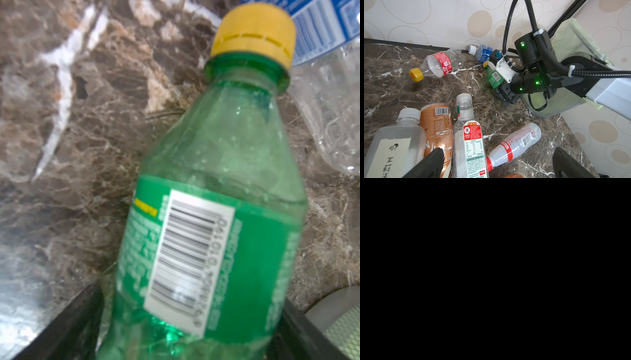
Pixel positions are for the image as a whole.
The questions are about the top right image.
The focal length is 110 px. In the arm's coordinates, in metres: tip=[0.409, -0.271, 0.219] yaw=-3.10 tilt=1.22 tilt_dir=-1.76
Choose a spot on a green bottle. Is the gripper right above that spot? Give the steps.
Green bottle: pixel (494, 77)
Going straight down, the gripper lands at: (449, 173)
Gap right in the picture ≈ 0.077 m
Gap up in the picture ≈ 0.247 m
Picture right, in the arm's axes = (cos(yaw), sin(yaw)) = (cos(-3.10), sin(-3.10)) = (-0.999, -0.042)
Picture up, in the arm's axes = (-sin(yaw), cos(yaw)) = (0.042, -0.999)
Move = gap right × picture right + gap up × picture up = 0.077 × (-0.999, -0.042) + 0.247 × (0.042, -0.999) = (-0.067, -0.250) m
Goal = tip + move = (0.409, -0.271) + (-0.067, -0.250) = (0.342, -0.521) m
Distance to move = √((-0.067)² + (-0.250)²) = 0.259 m
Lined up (within 0.02 m)? 0.259 ≥ 0.02, so no
